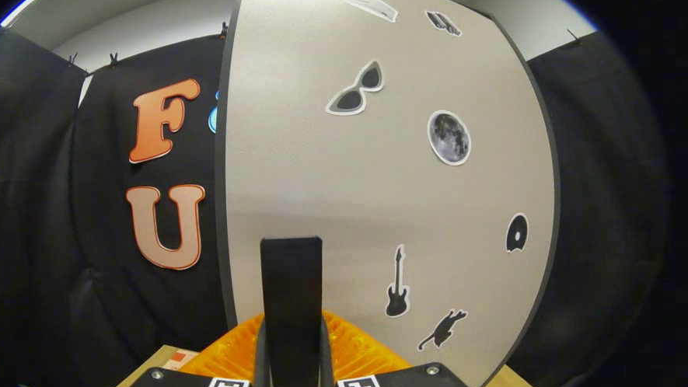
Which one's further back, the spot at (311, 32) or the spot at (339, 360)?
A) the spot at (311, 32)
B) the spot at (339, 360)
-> A) the spot at (311, 32)
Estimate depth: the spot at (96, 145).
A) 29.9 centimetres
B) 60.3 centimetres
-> B) 60.3 centimetres
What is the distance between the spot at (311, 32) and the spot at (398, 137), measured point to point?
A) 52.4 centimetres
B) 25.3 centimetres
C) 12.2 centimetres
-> C) 12.2 centimetres
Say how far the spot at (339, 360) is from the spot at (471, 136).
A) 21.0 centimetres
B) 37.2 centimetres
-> A) 21.0 centimetres
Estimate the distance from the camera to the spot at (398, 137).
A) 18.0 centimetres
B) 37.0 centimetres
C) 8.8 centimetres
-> A) 18.0 centimetres
